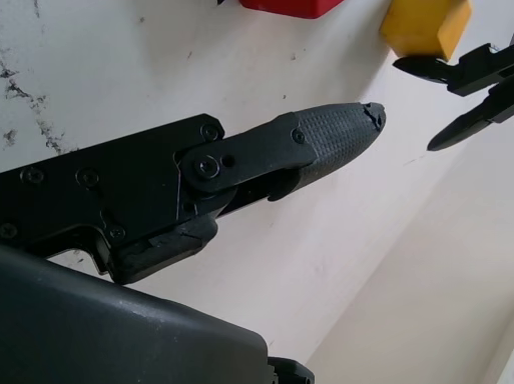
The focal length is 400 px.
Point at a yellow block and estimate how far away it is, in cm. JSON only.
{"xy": [419, 26], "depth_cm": 29.9}
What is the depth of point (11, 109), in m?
0.142
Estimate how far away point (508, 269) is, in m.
0.873
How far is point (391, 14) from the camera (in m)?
0.310
